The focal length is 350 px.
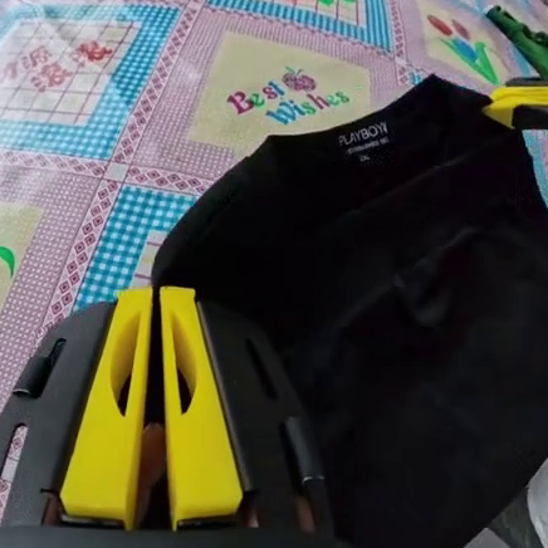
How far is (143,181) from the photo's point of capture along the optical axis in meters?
0.302

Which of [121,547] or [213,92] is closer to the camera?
[121,547]

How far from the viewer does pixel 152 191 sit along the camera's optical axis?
301 millimetres

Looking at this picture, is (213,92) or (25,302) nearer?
(25,302)

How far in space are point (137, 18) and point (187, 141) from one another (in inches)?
8.52

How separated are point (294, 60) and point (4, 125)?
13.41 inches

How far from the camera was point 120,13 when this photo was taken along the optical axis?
361mm

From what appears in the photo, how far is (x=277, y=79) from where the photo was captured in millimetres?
375

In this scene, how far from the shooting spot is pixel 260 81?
1.208ft

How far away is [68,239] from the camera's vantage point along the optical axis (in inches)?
10.59

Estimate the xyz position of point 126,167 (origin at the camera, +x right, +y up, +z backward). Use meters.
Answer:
(-0.132, 0.102, -0.302)

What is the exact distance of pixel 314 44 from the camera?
0.411 metres

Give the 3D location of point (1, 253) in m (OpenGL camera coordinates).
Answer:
(-0.238, 0.023, -0.250)

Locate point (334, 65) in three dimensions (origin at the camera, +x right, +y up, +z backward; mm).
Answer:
(90, 252, -407)

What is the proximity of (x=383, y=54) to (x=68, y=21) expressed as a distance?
420 millimetres

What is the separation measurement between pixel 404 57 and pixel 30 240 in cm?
52.7

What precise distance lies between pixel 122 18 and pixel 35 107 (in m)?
0.176

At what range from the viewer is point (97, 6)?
1.177 ft

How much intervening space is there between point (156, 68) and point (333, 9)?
0.958 ft

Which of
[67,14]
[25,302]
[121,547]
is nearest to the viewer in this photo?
[121,547]

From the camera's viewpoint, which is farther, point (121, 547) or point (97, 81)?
point (97, 81)

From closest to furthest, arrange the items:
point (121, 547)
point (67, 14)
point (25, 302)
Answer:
point (121, 547), point (25, 302), point (67, 14)

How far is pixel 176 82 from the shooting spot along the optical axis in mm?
344
